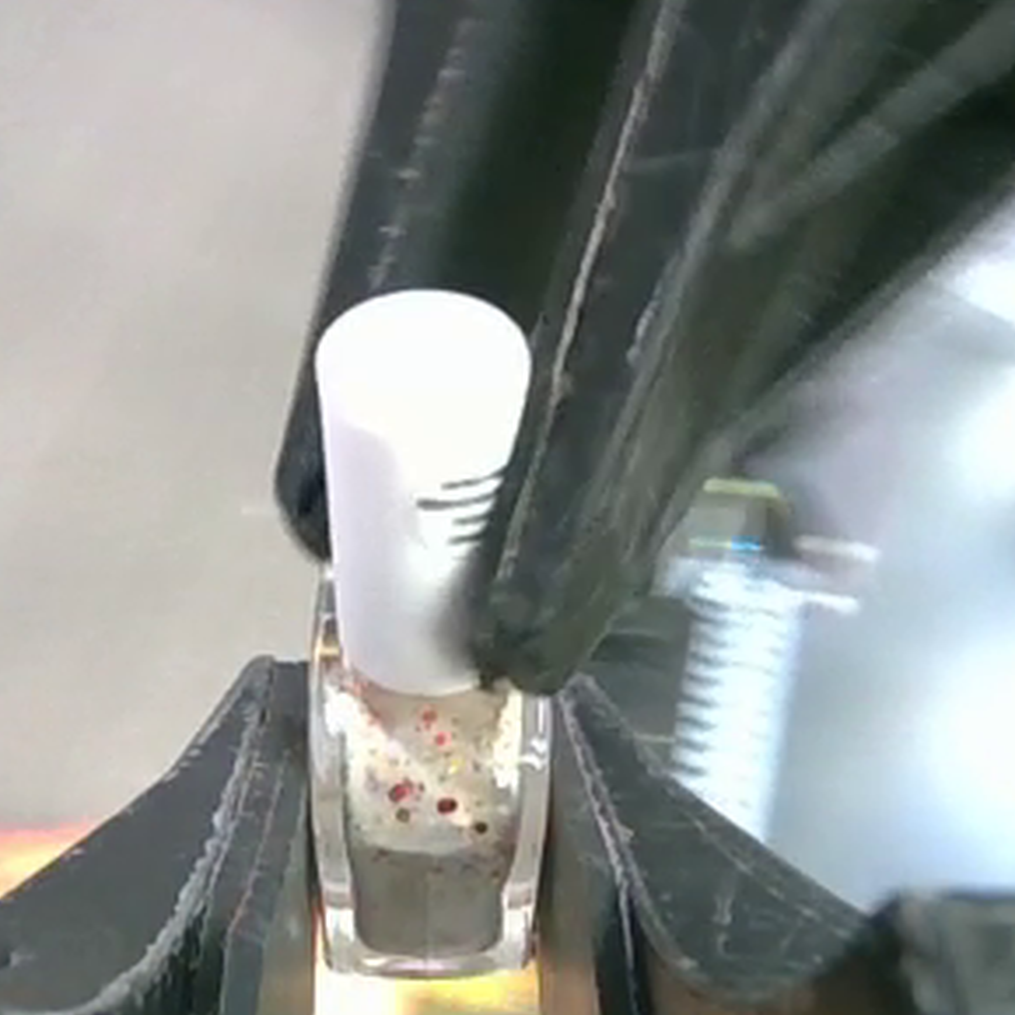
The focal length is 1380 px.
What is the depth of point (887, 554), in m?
0.688
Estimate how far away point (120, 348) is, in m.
0.575
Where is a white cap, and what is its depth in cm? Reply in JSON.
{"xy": [425, 369], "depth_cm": 9.6}
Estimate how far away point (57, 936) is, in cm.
7.7
